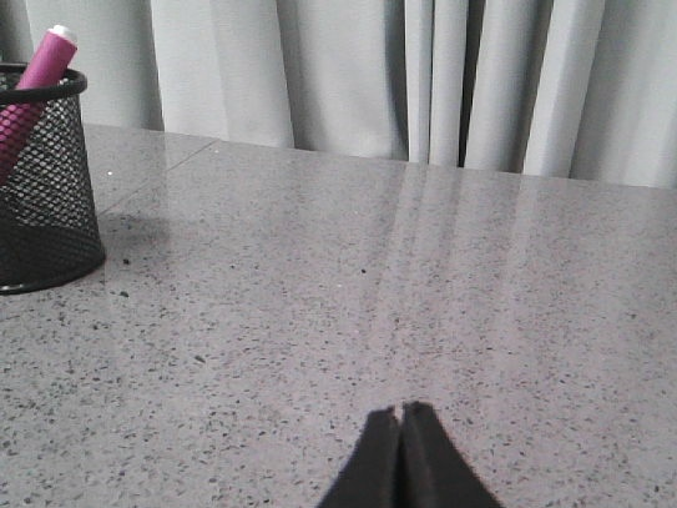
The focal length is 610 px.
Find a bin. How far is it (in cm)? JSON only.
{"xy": [44, 187], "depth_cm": 29.8}
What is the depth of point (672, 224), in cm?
49.5
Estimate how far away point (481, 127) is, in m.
0.604
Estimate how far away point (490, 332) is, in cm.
31.5
